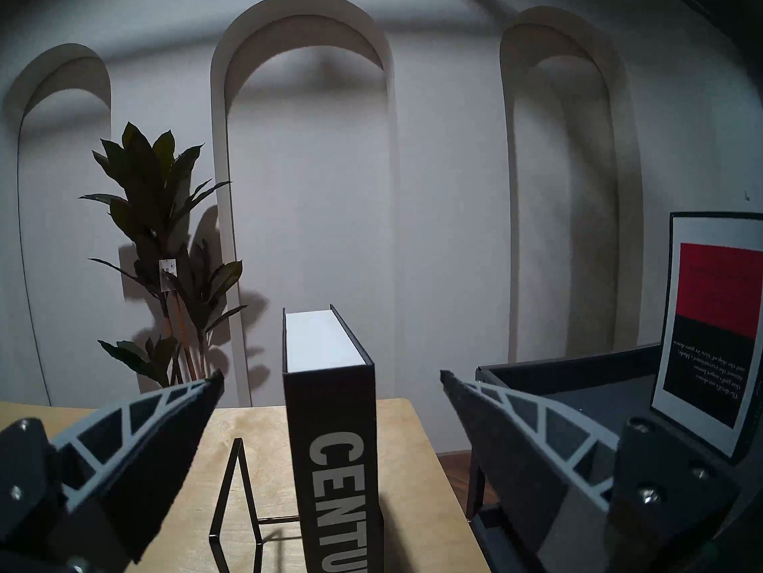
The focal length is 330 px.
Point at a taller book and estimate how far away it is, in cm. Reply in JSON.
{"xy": [330, 376], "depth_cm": 15.9}
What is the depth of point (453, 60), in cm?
131.4
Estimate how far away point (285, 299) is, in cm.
164.8
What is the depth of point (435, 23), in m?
1.29
